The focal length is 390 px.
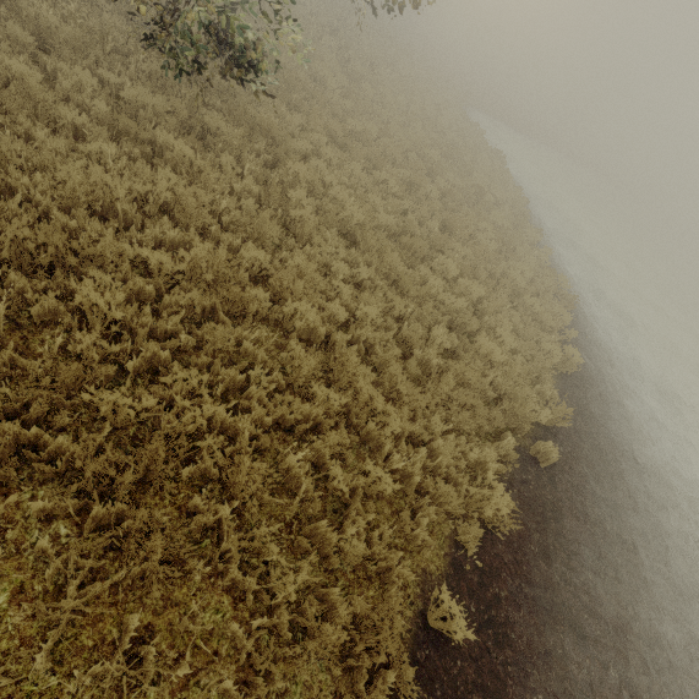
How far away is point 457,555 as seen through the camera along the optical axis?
5.18 m

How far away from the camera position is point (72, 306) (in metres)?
4.47

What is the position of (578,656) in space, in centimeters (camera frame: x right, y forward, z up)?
(310, 519, -417)

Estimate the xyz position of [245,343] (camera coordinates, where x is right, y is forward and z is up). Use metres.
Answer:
(-1.40, 5.29, 0.08)

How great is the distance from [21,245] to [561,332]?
12.9m

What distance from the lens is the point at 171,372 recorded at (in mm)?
4516

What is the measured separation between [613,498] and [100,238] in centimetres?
1009

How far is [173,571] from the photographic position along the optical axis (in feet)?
11.6

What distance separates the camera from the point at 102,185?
5.46m

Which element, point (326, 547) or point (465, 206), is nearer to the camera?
point (326, 547)

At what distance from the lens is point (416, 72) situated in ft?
83.9

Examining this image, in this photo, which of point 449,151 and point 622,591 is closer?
point 622,591

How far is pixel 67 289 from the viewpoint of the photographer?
4660mm

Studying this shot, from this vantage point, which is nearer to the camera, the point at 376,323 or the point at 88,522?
the point at 88,522

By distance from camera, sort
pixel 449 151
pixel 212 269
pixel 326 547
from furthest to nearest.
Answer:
pixel 449 151, pixel 212 269, pixel 326 547

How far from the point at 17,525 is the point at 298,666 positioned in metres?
2.69

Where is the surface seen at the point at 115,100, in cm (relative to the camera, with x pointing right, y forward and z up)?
(-417, 713, 443)

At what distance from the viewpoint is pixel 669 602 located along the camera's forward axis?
6.86 m

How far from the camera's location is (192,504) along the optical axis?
3834 millimetres

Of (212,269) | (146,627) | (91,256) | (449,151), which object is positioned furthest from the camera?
(449,151)
